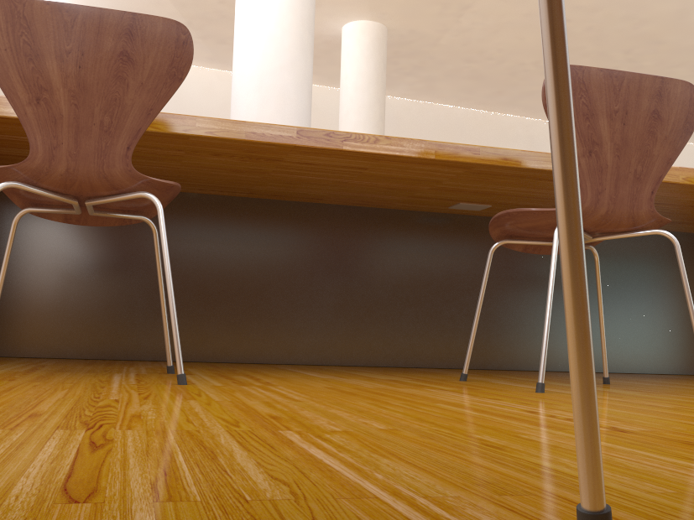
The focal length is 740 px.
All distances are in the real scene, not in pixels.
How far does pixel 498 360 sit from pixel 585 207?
119cm

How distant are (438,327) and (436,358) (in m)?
0.11

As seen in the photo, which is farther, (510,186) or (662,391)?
(510,186)

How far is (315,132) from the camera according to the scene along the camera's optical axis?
1833mm

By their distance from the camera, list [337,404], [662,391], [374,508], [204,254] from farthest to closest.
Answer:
[204,254], [662,391], [337,404], [374,508]

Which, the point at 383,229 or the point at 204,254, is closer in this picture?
the point at 204,254

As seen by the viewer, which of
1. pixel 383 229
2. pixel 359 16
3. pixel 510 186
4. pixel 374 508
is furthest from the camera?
pixel 359 16

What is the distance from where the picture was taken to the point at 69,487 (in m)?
0.44

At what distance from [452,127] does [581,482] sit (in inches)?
346

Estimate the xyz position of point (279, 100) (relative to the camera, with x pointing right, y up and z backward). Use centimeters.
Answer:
(-34, 80, -375)

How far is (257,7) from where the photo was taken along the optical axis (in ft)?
12.5

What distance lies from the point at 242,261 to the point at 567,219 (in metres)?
2.17

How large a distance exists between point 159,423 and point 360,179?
1.48m

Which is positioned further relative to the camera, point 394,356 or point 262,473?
point 394,356

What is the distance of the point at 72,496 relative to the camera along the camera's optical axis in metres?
0.41

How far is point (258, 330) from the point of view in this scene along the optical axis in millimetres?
2475

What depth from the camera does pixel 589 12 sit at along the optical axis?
663 cm

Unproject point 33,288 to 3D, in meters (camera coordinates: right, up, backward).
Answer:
(-0.98, -0.09, -2.29)

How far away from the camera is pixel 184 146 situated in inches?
72.7

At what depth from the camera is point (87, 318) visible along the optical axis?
2.33m

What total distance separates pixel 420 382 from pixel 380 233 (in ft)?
3.28

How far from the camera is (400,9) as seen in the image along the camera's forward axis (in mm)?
6648

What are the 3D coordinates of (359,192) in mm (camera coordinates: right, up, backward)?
(39, 214, -2371)
